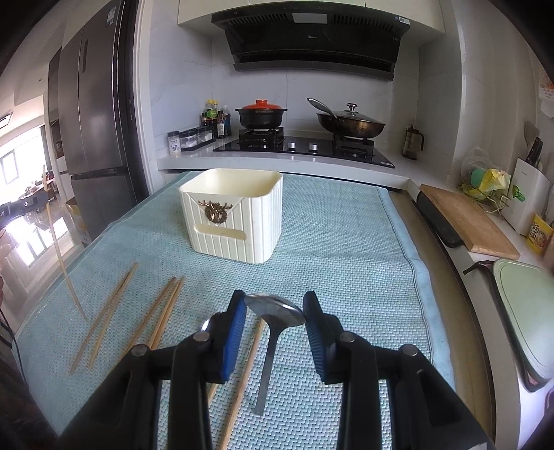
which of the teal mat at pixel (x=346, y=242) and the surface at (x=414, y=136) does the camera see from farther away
the surface at (x=414, y=136)

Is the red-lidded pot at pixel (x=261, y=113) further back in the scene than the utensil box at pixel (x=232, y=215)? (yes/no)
yes

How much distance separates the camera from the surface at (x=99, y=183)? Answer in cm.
91.0 cm

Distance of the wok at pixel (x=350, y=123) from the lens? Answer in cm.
72.1 cm

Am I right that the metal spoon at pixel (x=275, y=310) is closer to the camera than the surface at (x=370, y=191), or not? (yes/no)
yes

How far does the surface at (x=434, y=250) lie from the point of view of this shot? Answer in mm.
392 mm

